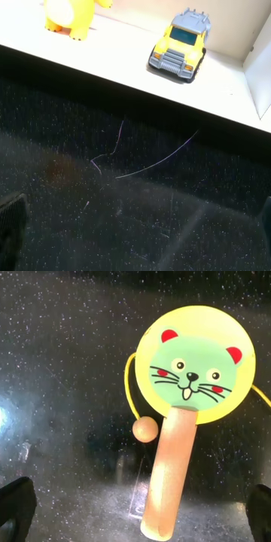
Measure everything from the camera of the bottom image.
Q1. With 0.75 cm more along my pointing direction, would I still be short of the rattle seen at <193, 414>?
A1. Yes.

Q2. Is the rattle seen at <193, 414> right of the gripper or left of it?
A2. Right.

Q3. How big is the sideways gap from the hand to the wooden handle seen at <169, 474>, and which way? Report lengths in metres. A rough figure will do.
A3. Right: 0.01 m.

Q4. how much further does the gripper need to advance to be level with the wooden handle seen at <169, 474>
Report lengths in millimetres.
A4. 5 mm.

